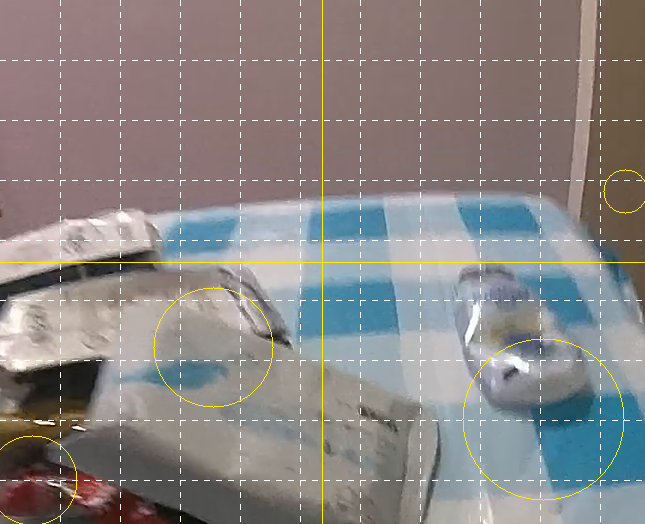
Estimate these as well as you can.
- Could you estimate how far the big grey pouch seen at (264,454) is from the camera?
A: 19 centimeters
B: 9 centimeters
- A
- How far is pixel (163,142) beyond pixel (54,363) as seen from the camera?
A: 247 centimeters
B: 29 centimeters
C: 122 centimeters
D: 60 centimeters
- C
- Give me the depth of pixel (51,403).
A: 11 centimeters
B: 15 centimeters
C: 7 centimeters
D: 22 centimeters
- D
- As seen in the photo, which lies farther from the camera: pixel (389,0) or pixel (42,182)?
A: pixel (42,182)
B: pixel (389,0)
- A
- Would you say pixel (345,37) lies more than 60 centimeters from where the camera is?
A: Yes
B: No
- A
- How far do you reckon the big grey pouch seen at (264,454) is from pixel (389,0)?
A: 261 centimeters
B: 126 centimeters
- B
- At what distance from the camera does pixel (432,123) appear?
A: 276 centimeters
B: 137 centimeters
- B
